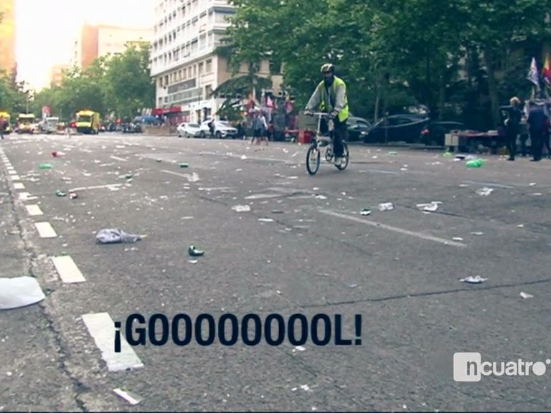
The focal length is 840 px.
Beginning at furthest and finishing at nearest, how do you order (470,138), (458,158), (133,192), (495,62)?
(495,62) → (470,138) → (458,158) → (133,192)

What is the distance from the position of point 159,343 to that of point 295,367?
846 mm

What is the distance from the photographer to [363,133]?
45.4 meters

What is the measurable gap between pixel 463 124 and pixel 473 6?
6872 mm

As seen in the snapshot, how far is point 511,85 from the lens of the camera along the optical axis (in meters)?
42.4

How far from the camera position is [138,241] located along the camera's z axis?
8.22 meters

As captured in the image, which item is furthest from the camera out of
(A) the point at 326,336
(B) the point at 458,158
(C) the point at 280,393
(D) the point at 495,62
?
(D) the point at 495,62

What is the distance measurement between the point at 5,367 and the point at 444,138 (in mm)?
34246

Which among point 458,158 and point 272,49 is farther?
point 272,49

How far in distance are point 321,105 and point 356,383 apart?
1233 cm

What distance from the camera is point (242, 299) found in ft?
18.3

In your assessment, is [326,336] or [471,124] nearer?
[326,336]

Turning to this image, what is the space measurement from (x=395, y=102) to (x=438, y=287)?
45653mm

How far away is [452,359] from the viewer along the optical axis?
14.4 feet

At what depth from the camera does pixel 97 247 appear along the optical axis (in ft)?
25.9

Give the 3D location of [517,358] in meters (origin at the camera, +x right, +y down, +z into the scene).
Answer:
(1.25, 0.79, 4.40)

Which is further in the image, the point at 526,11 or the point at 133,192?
the point at 526,11

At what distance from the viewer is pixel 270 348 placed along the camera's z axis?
4557 millimetres

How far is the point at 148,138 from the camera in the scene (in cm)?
6396

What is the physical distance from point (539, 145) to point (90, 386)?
892 inches

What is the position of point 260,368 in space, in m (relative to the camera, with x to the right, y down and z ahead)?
(-0.08, 0.81, 4.21)

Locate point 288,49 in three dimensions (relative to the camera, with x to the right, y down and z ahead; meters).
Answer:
(0.82, -9.77, 52.14)

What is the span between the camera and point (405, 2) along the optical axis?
118ft
